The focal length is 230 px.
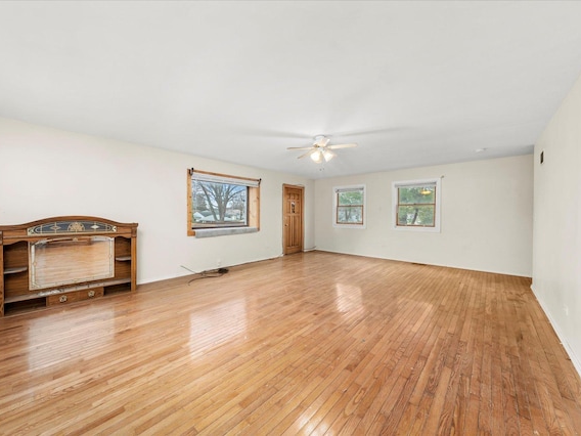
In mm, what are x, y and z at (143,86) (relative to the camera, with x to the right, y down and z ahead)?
(-1343, -1198, 2060)

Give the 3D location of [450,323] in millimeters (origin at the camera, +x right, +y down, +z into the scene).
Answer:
(1764, 1172, 2623)

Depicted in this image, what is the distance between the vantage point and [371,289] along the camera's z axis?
380cm

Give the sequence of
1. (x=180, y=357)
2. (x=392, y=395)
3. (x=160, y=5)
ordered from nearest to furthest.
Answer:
(x=160, y=5)
(x=392, y=395)
(x=180, y=357)

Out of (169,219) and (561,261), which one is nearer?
(561,261)

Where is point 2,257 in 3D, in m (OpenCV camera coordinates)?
(-3.29, 0.45, 2.53)

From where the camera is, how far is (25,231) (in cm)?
270

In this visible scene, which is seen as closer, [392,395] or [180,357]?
[392,395]

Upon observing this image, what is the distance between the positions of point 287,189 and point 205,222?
2707 mm

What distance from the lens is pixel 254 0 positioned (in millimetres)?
1235

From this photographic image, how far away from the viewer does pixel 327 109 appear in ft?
8.32

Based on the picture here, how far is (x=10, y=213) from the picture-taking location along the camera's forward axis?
2.81 m

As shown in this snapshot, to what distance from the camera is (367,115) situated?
8.86ft

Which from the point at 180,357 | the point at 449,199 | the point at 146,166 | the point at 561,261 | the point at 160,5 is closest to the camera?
the point at 160,5

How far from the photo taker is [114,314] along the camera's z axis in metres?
2.69

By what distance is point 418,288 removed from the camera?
3.90 metres

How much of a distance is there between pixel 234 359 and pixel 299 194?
5.74 m

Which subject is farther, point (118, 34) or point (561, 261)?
point (561, 261)

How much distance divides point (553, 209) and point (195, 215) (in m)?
5.44

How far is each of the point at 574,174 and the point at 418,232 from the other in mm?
3821

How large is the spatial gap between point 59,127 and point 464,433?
5.09 metres

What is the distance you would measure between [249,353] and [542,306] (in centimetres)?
379

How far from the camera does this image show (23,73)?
1.83 metres
